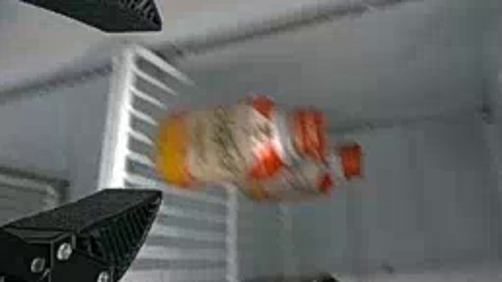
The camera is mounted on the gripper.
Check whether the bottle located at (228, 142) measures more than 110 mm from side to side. No
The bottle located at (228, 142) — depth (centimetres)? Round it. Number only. 31
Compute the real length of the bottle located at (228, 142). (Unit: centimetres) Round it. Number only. 13
